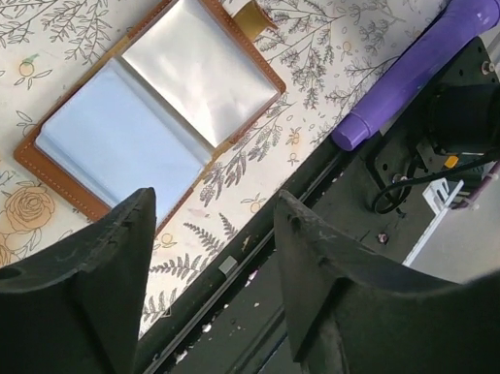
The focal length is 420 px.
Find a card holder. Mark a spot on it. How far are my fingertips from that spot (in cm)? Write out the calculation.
Where the fingertips would meet: at (212, 198), depth ≈ 14.9 cm
Card holder: at (60, 156), depth ≈ 24.5 cm
Ahead = object depth − fingertip depth = 24.5 − 14.9 = 9.6 cm
Right of the fingertips ≈ -9.1 cm
Down from the fingertips ≈ -1.3 cm
Straight-line distance = √(ahead² + right² + down²) = √(9.6² + (-9.1)² + (-1.3)²) = 13.3 cm
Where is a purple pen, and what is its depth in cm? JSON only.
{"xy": [478, 5], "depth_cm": 39.3}
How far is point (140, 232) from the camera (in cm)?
11.7
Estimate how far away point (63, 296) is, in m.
0.062
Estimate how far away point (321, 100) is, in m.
0.347
